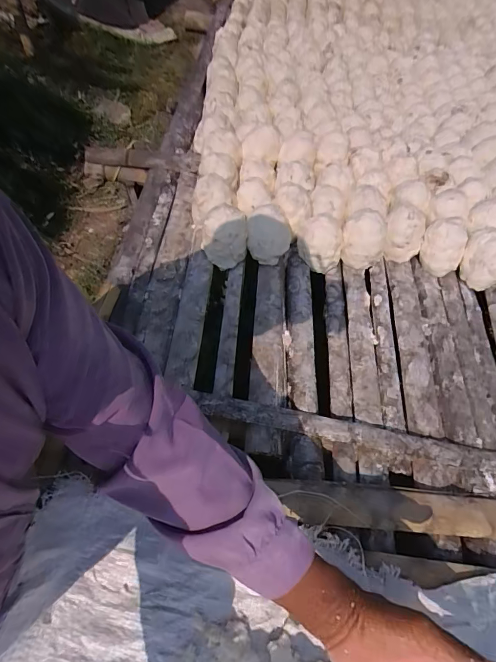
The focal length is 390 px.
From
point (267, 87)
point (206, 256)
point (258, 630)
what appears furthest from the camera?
point (267, 87)

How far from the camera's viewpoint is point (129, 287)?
692 millimetres

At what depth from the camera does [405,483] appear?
1.809ft

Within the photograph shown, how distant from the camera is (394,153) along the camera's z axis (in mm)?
879

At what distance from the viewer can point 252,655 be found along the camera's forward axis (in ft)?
1.367

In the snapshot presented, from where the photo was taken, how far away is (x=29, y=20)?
202.2cm

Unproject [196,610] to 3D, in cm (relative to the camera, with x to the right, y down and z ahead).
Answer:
(-5.9, 31.8, 44.5)

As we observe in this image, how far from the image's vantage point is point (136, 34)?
2.309 m

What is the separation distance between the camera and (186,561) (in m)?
0.470

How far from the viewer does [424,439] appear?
579 mm

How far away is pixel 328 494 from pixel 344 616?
192mm

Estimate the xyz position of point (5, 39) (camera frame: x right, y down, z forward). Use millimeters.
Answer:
(-1231, -1477, 1985)

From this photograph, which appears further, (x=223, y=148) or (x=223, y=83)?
(x=223, y=83)

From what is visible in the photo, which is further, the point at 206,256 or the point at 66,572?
the point at 206,256

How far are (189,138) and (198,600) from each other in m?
0.894

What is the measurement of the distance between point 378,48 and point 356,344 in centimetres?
120.4

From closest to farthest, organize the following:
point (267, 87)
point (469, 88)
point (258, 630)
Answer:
point (258, 630)
point (267, 87)
point (469, 88)

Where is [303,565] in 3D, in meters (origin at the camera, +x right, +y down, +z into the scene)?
(0.048, 0.204, 0.340)

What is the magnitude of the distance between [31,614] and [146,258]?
1.757 feet

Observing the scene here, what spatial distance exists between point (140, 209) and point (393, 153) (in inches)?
22.50

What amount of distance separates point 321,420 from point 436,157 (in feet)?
2.160

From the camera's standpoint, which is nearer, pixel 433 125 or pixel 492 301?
pixel 492 301

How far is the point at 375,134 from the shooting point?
947 mm
